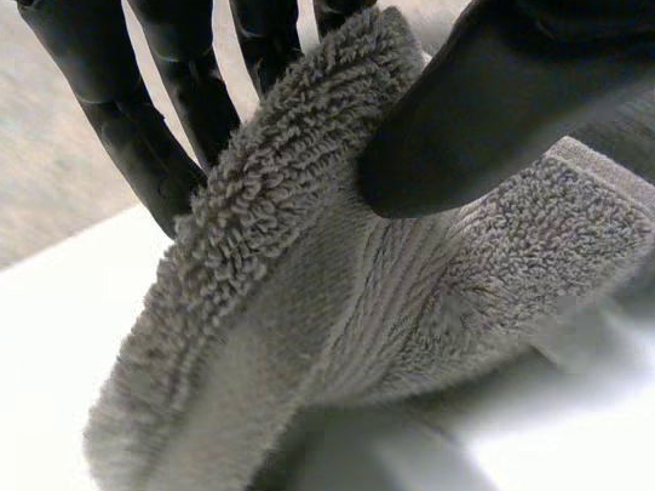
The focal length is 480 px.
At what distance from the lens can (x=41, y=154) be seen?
0.63 meters

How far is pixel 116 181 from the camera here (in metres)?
0.68

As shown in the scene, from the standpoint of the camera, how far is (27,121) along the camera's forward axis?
61.2 centimetres

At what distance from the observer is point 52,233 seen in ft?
2.17

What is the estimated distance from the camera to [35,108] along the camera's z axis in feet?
2.00

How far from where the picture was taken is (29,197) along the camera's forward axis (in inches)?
25.05

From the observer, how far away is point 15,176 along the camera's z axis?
2.044 ft

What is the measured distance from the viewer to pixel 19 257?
65.1 centimetres

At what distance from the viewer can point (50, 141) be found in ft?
2.06
